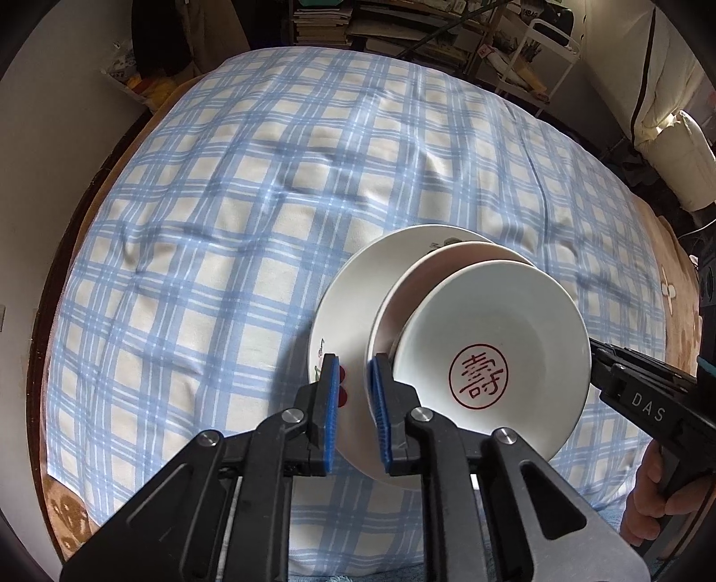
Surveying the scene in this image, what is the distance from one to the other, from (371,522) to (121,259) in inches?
12.76

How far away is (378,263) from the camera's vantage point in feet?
0.59

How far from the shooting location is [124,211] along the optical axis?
0.706ft

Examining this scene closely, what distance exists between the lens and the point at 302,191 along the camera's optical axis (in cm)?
22.2

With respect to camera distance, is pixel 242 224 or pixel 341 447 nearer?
pixel 341 447

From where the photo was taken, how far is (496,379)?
14.8 cm

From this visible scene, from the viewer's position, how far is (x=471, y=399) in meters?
0.15

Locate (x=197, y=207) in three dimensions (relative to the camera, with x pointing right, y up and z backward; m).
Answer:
(-0.140, 0.076, -0.210)

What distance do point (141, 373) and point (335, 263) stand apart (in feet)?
0.60

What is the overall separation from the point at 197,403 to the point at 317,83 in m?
0.37

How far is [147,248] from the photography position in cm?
20.0

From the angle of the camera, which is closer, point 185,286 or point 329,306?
point 329,306

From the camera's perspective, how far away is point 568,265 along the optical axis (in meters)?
0.23

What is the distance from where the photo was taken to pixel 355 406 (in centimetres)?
16.7

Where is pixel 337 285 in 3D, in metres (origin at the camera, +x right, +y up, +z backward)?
(-0.010, 0.004, -0.169)

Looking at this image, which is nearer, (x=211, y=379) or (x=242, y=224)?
(x=211, y=379)

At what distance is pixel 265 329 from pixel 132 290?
13.5 centimetres

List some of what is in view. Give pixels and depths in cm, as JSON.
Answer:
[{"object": "blue plaid cloth", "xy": [251, 188], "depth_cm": 21.9}, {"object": "large white cherry plate", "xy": [353, 286], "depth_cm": 17.5}, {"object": "plain white plate", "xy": [402, 291], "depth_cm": 14.2}]
